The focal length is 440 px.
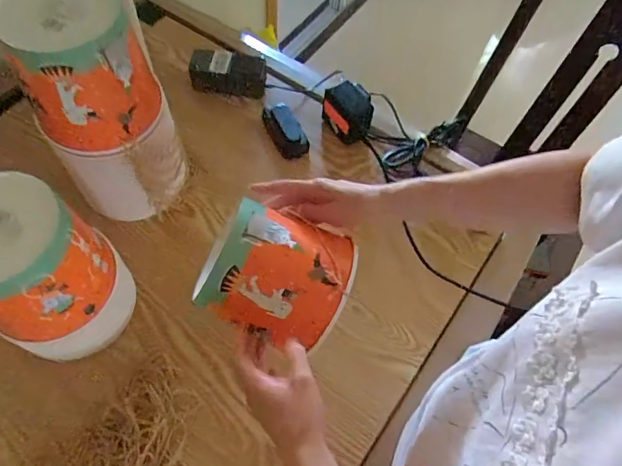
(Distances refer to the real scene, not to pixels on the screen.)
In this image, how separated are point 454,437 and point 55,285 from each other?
408 millimetres

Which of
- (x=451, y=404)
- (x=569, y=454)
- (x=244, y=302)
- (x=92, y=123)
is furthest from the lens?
(x=92, y=123)

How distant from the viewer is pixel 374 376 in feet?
1.930

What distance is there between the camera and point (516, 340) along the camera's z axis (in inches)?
13.49

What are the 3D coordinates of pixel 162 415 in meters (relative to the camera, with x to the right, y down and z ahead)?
(-0.183, 0.224, 0.524)

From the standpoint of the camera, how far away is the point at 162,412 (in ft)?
1.726

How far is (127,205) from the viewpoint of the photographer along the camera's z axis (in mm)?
826

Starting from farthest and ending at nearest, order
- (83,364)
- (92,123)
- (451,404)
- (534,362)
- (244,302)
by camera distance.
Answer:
(83,364) → (92,123) → (244,302) → (451,404) → (534,362)

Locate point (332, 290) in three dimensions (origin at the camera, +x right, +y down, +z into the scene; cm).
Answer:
(2.0, 5.9, 45.0)

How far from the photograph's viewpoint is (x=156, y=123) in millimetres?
589

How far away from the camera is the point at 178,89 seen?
753 millimetres

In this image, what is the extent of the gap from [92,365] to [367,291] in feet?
1.267

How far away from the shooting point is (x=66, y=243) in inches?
17.31

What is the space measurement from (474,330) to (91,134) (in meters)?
0.563

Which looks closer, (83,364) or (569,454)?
(569,454)

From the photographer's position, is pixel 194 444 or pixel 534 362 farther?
pixel 194 444

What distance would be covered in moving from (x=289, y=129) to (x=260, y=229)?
1.219 feet

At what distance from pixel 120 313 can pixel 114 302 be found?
0.057 ft

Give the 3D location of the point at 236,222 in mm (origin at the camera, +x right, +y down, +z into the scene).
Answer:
(-84, -11, 493)

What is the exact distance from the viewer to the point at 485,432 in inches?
13.09

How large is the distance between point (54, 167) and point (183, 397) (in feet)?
1.671

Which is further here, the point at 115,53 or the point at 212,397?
the point at 212,397

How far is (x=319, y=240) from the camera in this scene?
0.492 meters
